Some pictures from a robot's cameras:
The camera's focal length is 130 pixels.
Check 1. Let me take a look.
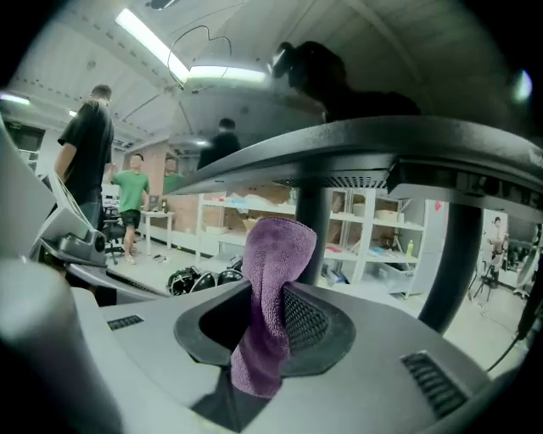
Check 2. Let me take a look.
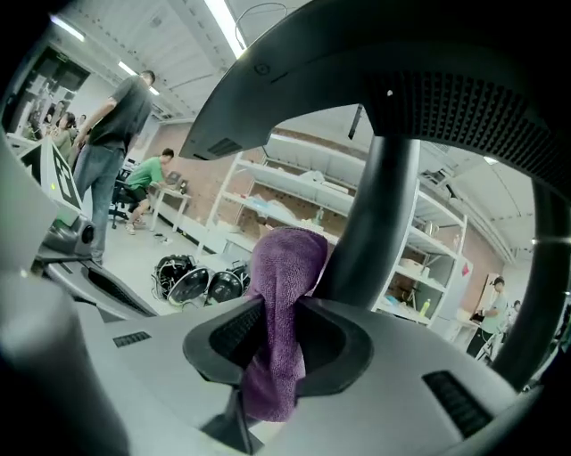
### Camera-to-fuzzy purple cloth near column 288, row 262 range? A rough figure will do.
Measured from the camera, the fuzzy purple cloth near column 288, row 262 is 0.1 m away.

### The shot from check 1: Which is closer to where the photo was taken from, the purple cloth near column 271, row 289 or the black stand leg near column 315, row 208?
Of the purple cloth near column 271, row 289 and the black stand leg near column 315, row 208, the lower depth value goes to the purple cloth.

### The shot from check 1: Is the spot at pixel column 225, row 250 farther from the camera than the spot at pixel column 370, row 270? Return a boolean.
true

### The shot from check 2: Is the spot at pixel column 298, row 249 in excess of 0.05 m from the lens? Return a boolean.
true

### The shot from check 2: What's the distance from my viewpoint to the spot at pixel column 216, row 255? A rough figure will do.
The spot at pixel column 216, row 255 has a depth from the camera of 1.8 m.

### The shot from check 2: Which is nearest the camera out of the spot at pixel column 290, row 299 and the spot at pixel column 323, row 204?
Depth-wise, of the spot at pixel column 290, row 299 and the spot at pixel column 323, row 204, the nearer is the spot at pixel column 290, row 299.

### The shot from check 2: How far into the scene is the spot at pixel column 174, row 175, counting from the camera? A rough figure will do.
Relative to the camera, the spot at pixel column 174, row 175 sits at a depth of 2.0 m.

